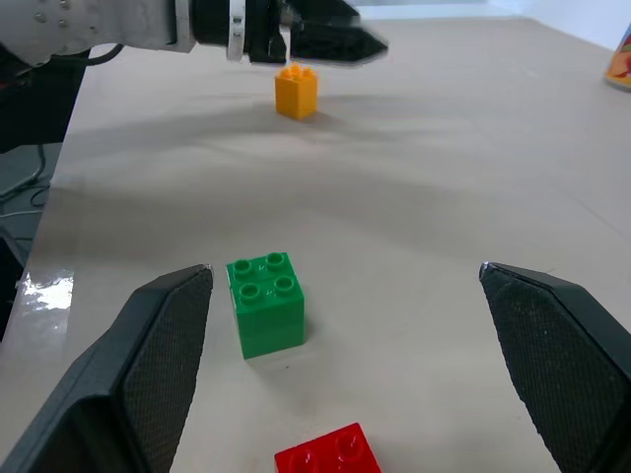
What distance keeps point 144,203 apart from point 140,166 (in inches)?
1.93

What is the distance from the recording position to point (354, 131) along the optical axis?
1.164ft

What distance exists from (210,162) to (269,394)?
7.72 inches

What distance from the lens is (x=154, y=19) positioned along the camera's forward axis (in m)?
0.25

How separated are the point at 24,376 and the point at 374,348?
0.16 metres

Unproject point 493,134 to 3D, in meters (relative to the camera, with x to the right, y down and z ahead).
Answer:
(0.172, -0.096, 0.366)

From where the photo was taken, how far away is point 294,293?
0.17 meters

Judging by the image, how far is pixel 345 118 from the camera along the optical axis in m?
0.37

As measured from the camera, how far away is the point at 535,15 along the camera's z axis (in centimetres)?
71.7

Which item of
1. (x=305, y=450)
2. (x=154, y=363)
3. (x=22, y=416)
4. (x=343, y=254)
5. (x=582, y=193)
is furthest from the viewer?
(x=582, y=193)

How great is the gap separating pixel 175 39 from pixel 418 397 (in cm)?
26.4

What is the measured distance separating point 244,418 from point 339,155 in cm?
22.1

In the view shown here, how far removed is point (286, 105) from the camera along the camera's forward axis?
14.49 inches

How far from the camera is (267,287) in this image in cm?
17.4

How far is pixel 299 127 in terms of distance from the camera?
1.172 ft

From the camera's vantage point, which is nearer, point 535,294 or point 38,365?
point 535,294

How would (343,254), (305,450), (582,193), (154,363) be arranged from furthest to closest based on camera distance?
1. (582,193)
2. (343,254)
3. (305,450)
4. (154,363)

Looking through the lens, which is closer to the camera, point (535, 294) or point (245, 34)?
point (535, 294)

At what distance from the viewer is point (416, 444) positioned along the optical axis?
151 mm

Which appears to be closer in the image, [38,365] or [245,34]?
[38,365]

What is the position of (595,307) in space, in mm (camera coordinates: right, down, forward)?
(52, 13, 71)

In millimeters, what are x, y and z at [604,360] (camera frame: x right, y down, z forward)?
(46, 20, 61)

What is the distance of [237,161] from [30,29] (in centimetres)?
15.0
